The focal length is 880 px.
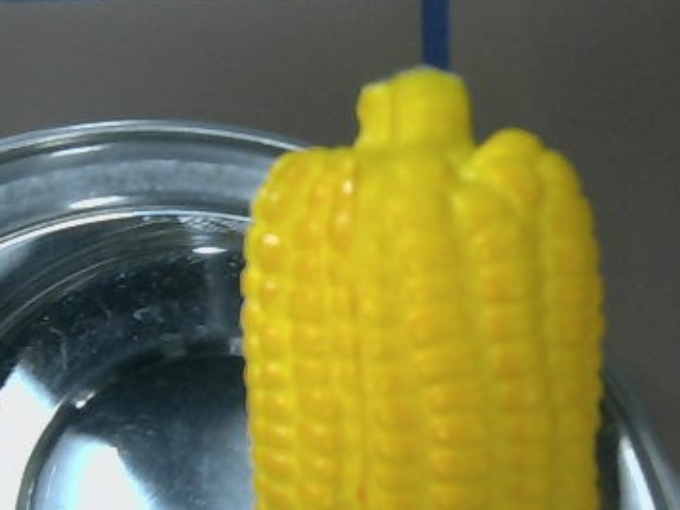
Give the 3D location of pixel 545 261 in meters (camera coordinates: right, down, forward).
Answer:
(0.027, 0.001, 0.114)

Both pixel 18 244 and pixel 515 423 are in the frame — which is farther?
pixel 18 244

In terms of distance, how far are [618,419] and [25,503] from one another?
20.0 cm

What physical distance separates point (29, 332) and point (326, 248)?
0.18 metres

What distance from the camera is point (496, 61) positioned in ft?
1.07

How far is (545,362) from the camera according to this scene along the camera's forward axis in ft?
0.37

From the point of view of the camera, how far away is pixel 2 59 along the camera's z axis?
329 millimetres

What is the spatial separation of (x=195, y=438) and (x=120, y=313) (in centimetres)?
5.2

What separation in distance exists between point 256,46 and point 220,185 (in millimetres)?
137

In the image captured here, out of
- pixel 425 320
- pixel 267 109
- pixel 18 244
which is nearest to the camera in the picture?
pixel 425 320

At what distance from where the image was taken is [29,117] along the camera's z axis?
0.33 metres

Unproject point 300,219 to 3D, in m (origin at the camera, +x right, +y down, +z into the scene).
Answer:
(-0.005, -0.005, 0.117)

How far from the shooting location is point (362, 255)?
4.41 inches

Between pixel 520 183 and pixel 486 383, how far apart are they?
2.6 centimetres

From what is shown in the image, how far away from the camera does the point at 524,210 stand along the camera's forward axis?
11.4cm

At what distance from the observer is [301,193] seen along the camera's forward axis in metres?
0.12

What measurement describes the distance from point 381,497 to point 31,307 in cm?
18.0

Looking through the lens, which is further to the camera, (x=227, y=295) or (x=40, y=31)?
(x=40, y=31)

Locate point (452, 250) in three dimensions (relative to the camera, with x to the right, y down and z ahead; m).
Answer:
(0.014, -0.001, 0.111)

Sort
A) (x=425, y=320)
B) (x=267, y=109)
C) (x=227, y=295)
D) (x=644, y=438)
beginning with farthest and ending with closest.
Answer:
(x=267, y=109) > (x=227, y=295) > (x=644, y=438) > (x=425, y=320)

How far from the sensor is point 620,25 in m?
0.33

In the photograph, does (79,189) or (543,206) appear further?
(79,189)

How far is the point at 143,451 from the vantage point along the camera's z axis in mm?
298
